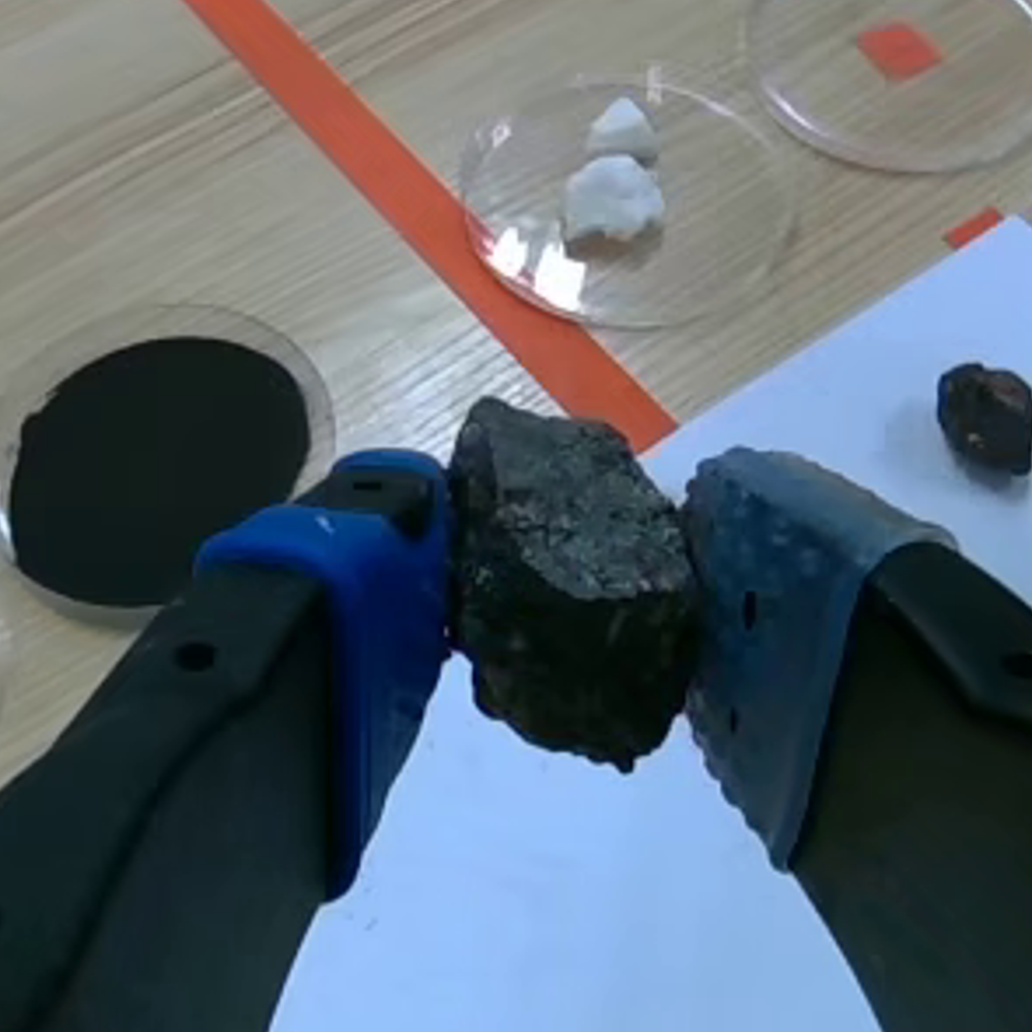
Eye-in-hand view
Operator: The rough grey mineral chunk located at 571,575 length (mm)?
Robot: 37 mm
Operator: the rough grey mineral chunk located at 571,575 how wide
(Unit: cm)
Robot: 2.5 cm
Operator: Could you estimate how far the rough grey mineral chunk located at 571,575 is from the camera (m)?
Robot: 0.137 m
